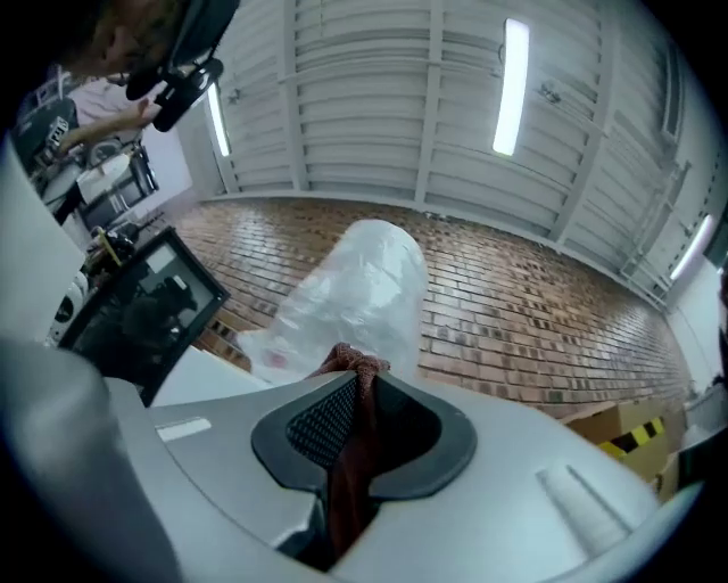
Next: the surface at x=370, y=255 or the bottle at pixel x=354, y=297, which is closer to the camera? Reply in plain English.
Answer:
The nearer to the camera, of the surface at x=370, y=255 and the bottle at pixel x=354, y=297, is the bottle at pixel x=354, y=297.
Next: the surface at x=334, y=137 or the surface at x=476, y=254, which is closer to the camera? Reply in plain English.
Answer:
The nearer to the camera, of the surface at x=334, y=137 and the surface at x=476, y=254, is the surface at x=476, y=254.
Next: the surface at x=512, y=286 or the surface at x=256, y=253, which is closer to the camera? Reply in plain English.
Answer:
The nearer to the camera, of the surface at x=512, y=286 and the surface at x=256, y=253, is the surface at x=512, y=286.
